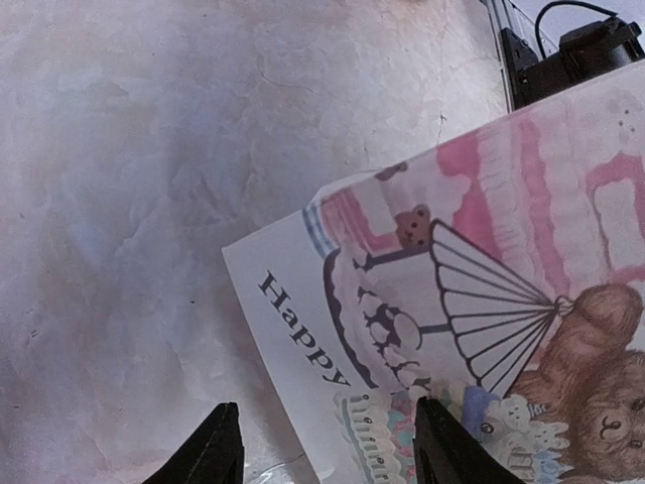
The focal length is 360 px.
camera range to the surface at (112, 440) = 12 centimetres
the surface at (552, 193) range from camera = 6 centimetres
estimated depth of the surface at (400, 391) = 10 centimetres
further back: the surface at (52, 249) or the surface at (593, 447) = the surface at (52, 249)
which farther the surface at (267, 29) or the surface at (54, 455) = the surface at (267, 29)
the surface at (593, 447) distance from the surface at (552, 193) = 7 centimetres
